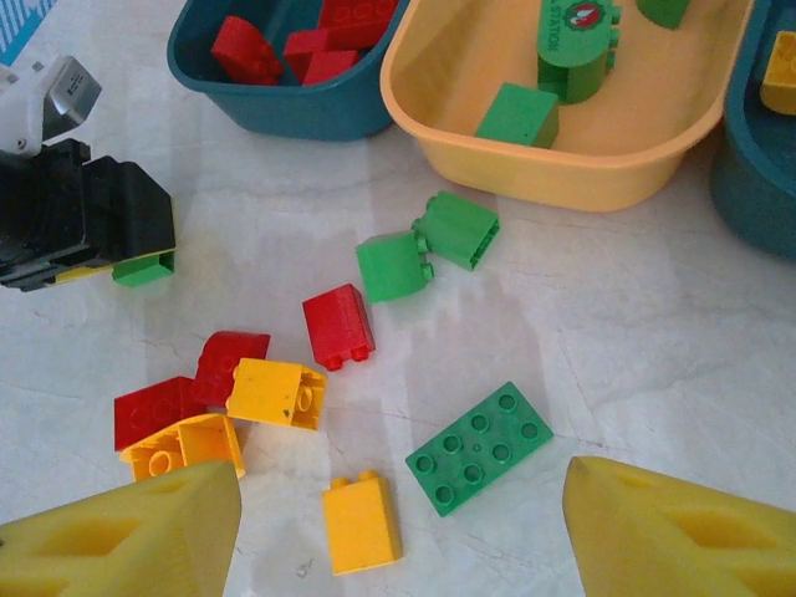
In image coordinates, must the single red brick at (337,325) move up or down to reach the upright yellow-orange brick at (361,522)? Down.
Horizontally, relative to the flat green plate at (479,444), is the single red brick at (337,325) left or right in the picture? Left.
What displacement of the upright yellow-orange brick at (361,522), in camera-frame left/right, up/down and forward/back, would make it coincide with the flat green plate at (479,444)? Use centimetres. Right by 5.5 cm, up by 4.0 cm, back by 0.8 cm.
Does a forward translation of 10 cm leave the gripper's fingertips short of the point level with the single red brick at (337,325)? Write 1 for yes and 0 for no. 1
